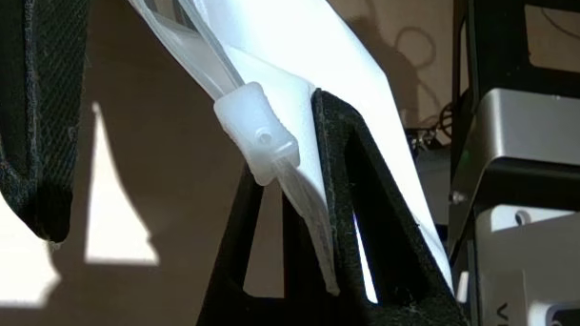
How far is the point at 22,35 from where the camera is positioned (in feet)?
0.289

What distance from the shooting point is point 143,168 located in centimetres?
22.0

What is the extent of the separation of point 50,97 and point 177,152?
13.2 cm

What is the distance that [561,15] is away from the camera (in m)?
0.489

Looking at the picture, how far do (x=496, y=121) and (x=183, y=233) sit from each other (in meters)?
0.289

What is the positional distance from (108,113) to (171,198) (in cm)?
3.9

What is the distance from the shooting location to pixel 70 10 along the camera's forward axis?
0.099 metres

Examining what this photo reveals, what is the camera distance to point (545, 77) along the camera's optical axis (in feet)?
1.510

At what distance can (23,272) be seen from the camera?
0.199 metres

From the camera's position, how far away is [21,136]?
0.296ft

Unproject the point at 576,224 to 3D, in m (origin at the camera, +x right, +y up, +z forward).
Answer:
(0.152, -0.032, 0.341)

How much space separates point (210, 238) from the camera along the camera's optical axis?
0.223 meters

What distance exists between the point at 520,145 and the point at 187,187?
288 mm

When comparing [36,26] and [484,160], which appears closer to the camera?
[36,26]

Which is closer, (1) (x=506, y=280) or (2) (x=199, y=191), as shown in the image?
(2) (x=199, y=191)

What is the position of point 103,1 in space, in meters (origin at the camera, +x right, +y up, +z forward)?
(-0.072, 0.062, 0.232)

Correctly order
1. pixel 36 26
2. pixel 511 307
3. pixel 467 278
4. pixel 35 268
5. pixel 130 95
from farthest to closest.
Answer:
1. pixel 467 278
2. pixel 511 307
3. pixel 130 95
4. pixel 35 268
5. pixel 36 26

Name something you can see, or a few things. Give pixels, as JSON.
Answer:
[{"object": "clear zip slider", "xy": [257, 133]}]
